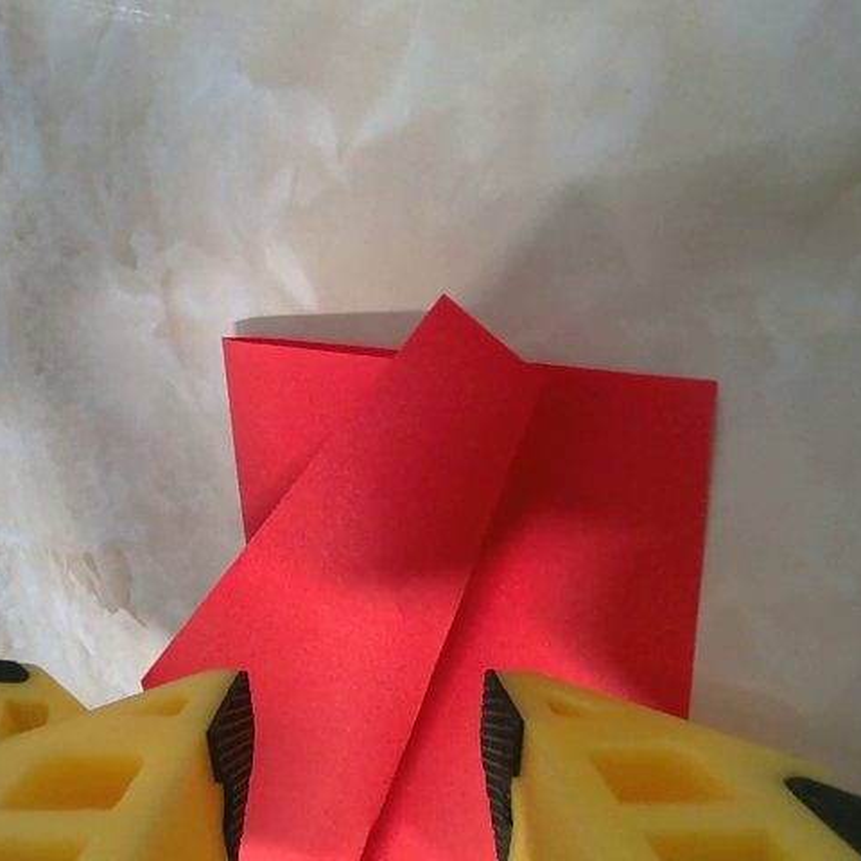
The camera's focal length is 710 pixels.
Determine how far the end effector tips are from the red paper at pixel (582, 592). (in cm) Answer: 3.3
